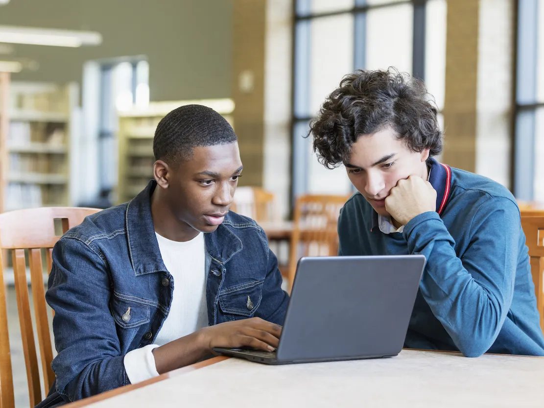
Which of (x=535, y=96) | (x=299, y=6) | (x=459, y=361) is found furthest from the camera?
(x=299, y=6)

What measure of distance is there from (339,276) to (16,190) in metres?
6.39

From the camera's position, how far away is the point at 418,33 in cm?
622

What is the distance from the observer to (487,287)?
127 cm

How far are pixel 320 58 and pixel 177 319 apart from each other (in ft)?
19.6

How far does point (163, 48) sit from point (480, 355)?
903 centimetres

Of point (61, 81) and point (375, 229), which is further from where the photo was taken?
point (61, 81)

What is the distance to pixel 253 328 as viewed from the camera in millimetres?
1163

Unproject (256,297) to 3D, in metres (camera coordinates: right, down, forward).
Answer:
(-0.03, 0.20, 1.52)

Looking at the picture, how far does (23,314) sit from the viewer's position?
138 centimetres

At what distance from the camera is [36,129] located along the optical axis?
6.92 metres

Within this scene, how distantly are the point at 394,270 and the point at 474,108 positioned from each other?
4598 millimetres

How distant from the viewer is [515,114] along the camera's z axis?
5.47 m

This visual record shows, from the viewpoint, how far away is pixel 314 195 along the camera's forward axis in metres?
4.39

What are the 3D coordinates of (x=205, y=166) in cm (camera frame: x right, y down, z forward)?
(-13, -7, 137)

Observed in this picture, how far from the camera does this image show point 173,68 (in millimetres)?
9579

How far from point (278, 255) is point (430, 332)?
4.72m

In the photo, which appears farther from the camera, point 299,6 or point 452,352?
point 299,6

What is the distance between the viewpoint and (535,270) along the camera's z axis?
60.7 inches

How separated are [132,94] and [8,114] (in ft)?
15.5

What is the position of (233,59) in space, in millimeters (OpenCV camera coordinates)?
(-403, -1524, 7485)

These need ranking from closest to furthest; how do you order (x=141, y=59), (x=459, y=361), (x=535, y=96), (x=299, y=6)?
(x=459, y=361) → (x=535, y=96) → (x=299, y=6) → (x=141, y=59)

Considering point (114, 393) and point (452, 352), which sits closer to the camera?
point (114, 393)
